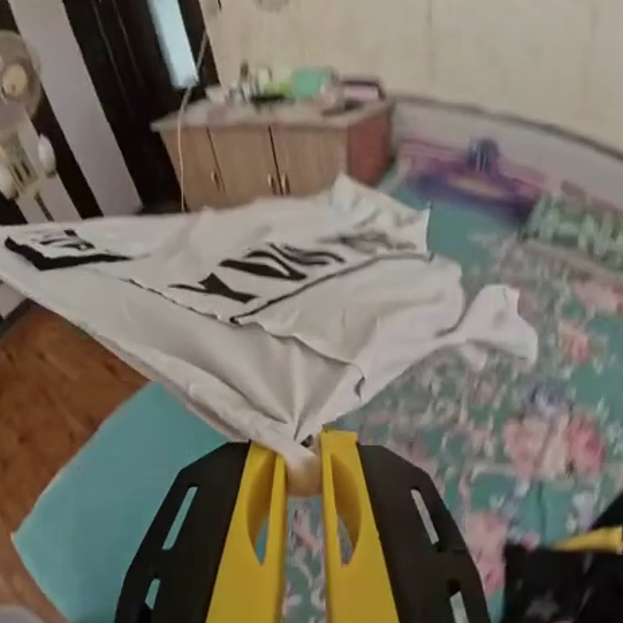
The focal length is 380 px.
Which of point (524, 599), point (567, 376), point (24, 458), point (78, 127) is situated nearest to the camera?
point (524, 599)

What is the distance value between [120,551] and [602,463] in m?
1.147

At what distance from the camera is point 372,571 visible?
6.1 cm

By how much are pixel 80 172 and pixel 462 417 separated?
3132 mm

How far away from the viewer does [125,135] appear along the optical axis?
284.6 centimetres

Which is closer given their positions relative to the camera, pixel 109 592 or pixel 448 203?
pixel 109 592

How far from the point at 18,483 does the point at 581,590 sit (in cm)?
227.0

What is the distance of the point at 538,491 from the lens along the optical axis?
0.673m

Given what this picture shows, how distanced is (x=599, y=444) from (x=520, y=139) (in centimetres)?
140.5

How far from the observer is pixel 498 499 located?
671 millimetres

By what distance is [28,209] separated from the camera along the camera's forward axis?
231.7cm

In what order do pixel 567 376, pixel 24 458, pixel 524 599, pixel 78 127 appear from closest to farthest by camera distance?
pixel 524 599, pixel 567 376, pixel 24 458, pixel 78 127

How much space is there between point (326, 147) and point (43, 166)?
1.520m

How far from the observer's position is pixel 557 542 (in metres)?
0.578

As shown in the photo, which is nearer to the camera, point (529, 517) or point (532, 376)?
point (529, 517)

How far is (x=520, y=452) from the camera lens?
75.1cm

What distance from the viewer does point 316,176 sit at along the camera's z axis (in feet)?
5.847

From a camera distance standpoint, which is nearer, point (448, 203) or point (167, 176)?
point (448, 203)

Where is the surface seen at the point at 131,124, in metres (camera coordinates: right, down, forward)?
(-1.394, -1.609, 2.793)

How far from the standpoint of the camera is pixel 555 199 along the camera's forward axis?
1.421m

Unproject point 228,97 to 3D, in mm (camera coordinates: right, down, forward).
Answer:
(-465, -1305, 2129)

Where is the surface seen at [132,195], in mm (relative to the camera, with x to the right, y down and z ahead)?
(-1521, -1093, 3129)

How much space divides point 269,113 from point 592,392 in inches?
69.03
